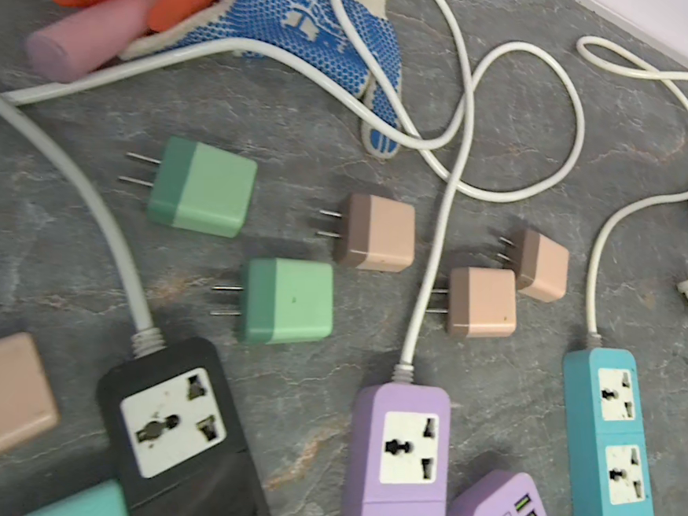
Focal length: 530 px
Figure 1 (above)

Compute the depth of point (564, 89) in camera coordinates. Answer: 47.2 cm
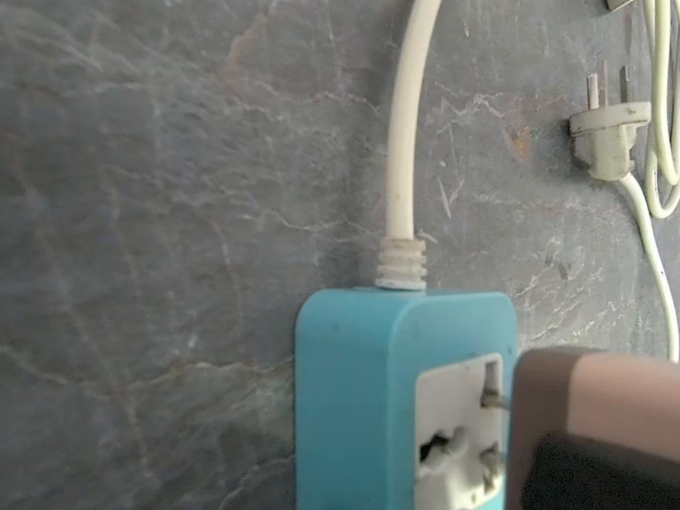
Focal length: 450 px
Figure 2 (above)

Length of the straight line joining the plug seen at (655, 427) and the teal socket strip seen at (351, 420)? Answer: 5.4 cm
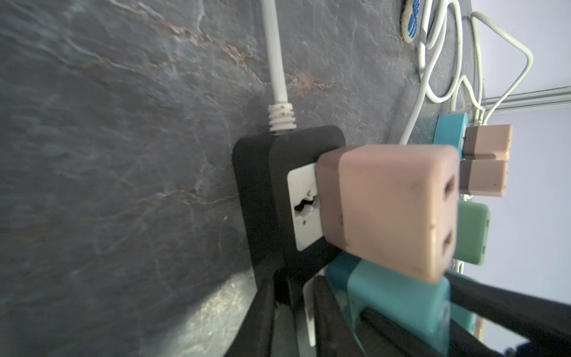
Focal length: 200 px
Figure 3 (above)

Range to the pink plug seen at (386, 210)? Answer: 6.8 cm
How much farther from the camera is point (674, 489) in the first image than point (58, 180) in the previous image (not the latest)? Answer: 32.0 cm
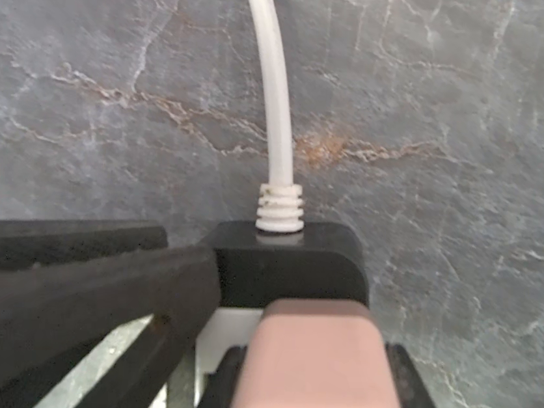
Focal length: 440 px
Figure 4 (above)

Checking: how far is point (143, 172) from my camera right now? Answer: 14.5 cm
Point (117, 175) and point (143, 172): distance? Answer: 0.9 cm
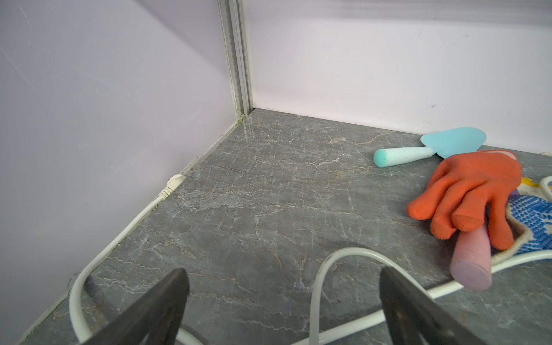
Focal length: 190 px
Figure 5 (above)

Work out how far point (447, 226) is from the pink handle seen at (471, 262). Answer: 3.9 cm
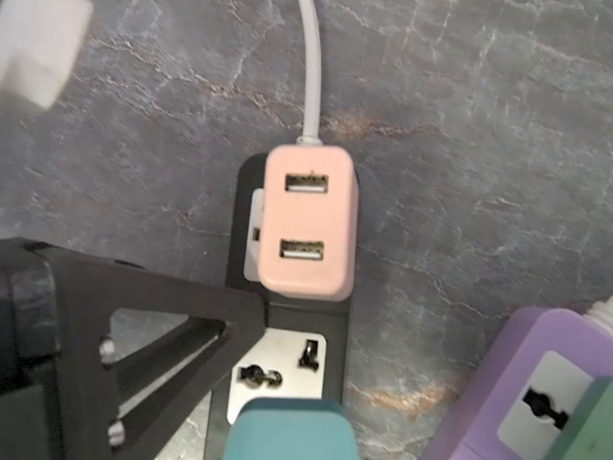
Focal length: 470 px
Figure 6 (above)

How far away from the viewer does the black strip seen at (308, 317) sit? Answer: 17.7 cm
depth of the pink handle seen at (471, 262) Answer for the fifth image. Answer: 16.3 cm
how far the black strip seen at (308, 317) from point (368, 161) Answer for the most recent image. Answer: 7.5 cm
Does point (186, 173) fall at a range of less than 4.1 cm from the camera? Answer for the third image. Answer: no
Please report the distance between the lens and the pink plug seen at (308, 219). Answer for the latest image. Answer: 13.5 cm
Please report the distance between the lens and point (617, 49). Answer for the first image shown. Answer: 51.4 cm
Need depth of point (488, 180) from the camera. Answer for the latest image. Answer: 20.7 cm
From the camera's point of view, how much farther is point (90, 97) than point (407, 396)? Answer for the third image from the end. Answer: 6.4 cm
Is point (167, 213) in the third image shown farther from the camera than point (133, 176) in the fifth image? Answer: no
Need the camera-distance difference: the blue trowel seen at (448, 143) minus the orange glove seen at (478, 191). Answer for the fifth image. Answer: 11.4 cm
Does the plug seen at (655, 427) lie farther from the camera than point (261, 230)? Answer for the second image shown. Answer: no
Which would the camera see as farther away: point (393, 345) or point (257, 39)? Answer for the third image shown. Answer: point (257, 39)
